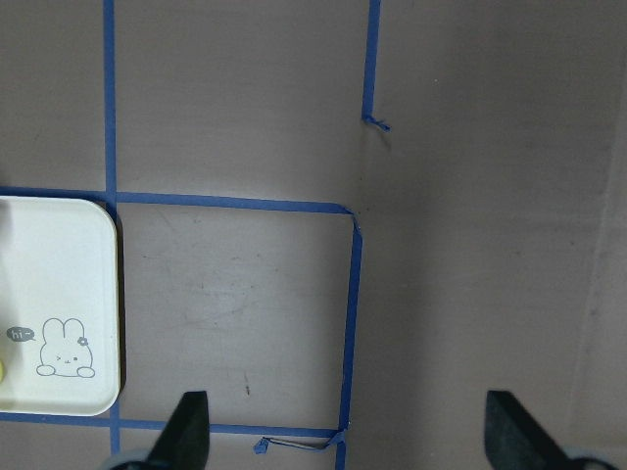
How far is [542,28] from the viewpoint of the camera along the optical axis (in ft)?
1.360

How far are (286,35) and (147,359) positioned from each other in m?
0.345

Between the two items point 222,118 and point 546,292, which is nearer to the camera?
point 222,118

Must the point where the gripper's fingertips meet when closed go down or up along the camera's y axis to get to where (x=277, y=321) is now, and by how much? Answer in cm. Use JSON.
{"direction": "down", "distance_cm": 2.8}

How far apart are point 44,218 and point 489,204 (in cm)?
43.0

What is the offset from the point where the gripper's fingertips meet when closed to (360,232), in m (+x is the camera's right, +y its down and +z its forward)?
(0.031, -0.062, 0.284)

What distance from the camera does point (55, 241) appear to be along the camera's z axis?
441mm

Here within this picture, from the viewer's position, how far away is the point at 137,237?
44.4cm

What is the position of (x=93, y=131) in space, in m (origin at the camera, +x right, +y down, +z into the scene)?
(-0.209, -0.099, 0.426)

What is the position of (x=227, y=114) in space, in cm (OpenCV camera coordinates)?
(-8.2, -11.5, 42.5)

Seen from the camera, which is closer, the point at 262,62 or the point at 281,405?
the point at 262,62

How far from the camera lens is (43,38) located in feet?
1.352

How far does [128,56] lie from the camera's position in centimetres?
41.6

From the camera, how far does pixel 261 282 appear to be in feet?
1.483

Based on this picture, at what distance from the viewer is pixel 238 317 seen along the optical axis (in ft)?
1.502

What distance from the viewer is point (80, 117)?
0.424 metres

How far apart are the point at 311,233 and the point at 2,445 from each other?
399 millimetres

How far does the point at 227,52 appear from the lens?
0.416 m

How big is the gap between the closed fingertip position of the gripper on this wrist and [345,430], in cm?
35.1

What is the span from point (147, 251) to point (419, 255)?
268 mm

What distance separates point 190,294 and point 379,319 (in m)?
0.191

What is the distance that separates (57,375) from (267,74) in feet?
1.209

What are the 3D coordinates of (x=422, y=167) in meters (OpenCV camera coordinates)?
(0.102, -0.066, 0.434)

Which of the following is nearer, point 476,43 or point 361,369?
point 476,43

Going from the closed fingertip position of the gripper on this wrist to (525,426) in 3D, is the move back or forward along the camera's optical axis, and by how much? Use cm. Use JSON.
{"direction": "back", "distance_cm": 3.8}
